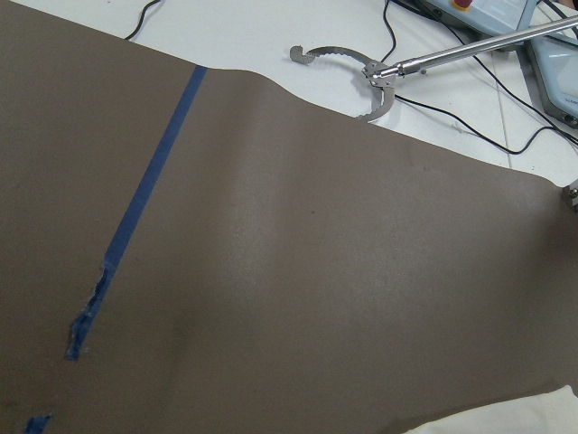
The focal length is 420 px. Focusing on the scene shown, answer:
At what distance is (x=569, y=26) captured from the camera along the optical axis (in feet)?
2.322

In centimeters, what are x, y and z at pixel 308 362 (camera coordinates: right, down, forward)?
(1.2, 8.8, 26.0)

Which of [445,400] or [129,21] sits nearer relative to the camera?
[445,400]

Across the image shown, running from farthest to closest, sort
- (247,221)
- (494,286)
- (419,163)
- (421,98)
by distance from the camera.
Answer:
(421,98), (419,163), (494,286), (247,221)

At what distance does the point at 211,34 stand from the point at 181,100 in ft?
0.850

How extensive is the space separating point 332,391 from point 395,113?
41.9cm

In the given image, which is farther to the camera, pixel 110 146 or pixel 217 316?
pixel 110 146

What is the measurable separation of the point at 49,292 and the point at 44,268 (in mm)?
15

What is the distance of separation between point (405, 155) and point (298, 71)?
0.248 m

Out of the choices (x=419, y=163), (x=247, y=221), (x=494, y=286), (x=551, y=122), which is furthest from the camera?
(x=551, y=122)

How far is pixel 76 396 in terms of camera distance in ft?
0.718

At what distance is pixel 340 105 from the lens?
55.1 centimetres

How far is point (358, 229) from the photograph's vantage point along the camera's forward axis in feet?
1.060

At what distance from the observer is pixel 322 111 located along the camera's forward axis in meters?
0.380

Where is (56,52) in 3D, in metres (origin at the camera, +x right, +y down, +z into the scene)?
(-0.186, -0.133, 0.334)

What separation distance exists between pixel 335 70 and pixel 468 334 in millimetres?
412

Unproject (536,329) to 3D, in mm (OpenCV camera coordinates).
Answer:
(188, 84, 319)

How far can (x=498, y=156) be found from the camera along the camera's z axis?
1.912ft

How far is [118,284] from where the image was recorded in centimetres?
25.4

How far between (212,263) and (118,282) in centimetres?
5.8

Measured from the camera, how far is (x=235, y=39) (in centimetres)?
56.2

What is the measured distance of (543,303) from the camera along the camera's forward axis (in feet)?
1.095

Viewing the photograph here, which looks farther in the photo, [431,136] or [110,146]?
[431,136]
